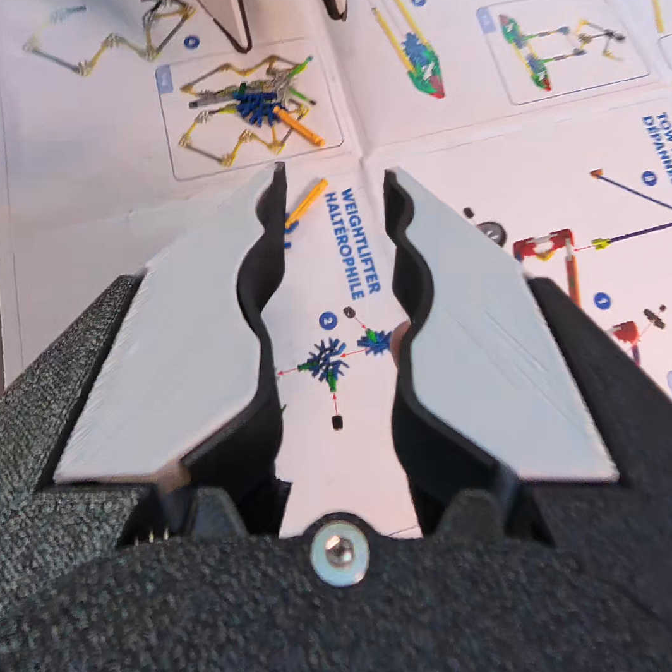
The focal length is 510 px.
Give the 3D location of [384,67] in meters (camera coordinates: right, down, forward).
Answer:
(0.022, -0.118, 0.203)

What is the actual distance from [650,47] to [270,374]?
245mm

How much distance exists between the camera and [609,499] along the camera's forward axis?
2.61 inches

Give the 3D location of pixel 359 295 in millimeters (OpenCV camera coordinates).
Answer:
(9, -18, 194)

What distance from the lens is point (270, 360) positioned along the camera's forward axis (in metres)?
0.081

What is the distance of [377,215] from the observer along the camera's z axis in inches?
7.76

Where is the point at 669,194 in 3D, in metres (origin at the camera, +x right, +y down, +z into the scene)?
(0.140, -0.061, 0.203)

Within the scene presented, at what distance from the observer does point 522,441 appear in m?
0.071

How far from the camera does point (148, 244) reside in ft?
0.630

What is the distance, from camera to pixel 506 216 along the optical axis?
0.654ft

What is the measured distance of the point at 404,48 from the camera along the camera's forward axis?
0.204m

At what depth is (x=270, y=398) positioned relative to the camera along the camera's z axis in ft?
0.253

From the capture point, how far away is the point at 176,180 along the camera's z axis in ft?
0.640
